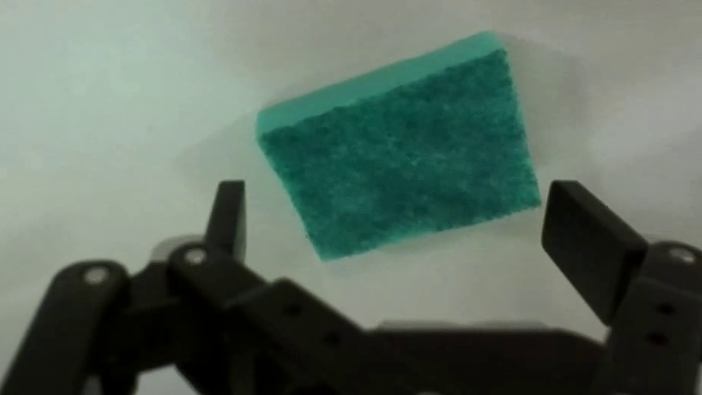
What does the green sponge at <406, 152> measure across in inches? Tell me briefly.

Looks like 3.2 inches.

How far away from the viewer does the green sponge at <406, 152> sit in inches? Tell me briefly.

About 7.4 inches.

